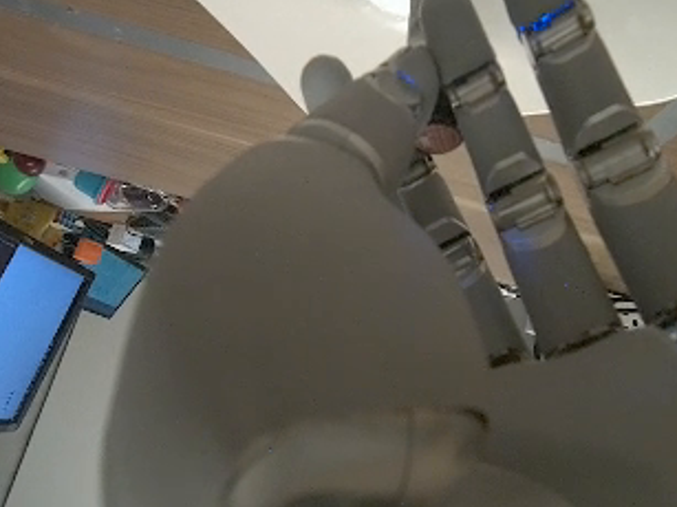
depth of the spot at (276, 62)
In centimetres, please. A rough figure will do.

25 cm

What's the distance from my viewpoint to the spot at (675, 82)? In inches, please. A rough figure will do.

7 in

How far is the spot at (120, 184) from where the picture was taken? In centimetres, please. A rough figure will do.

88 cm

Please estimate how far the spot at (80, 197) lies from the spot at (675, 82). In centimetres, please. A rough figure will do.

113 cm

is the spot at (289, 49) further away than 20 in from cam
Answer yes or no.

no

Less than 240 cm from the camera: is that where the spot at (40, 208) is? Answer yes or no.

yes

